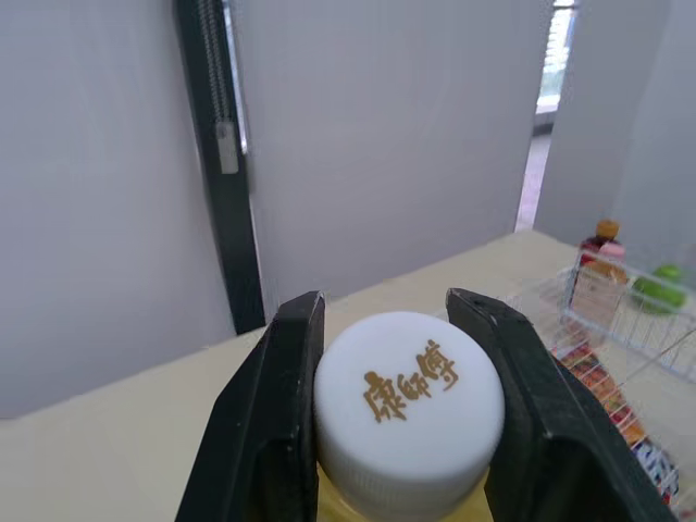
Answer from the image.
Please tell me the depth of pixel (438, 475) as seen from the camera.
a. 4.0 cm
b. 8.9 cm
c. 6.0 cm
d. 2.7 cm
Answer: c
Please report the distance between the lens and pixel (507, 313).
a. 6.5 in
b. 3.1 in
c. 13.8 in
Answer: b
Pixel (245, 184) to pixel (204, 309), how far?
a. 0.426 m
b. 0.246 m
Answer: b
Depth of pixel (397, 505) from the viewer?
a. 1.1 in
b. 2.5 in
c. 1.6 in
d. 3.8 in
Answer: b
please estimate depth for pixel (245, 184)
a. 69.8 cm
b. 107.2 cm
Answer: a
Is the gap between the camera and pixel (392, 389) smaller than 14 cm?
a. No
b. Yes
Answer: b
